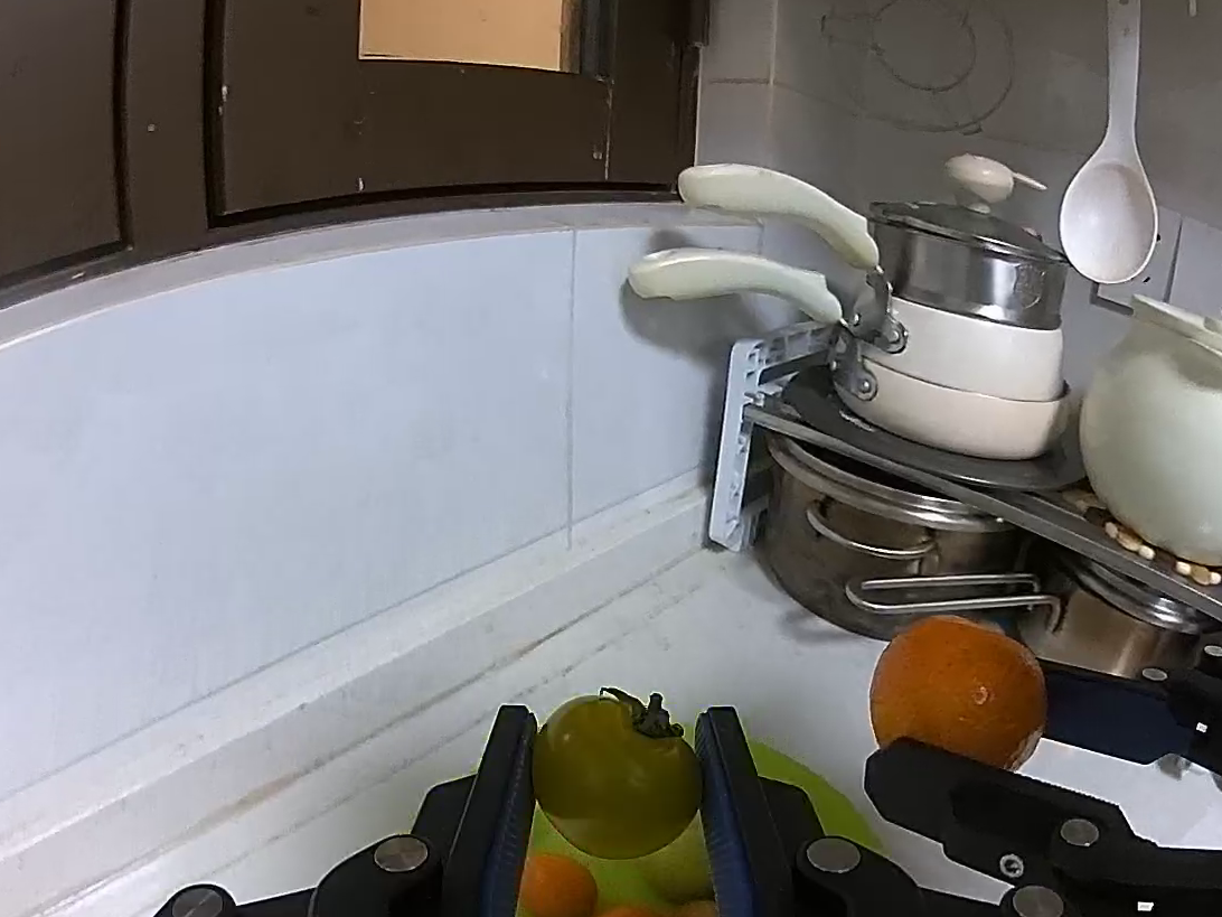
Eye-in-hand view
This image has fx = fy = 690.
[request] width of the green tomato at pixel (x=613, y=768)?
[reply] 26 millimeters
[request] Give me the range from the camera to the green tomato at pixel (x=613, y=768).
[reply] 102 millimeters
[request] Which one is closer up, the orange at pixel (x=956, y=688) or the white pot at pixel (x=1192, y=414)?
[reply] The orange
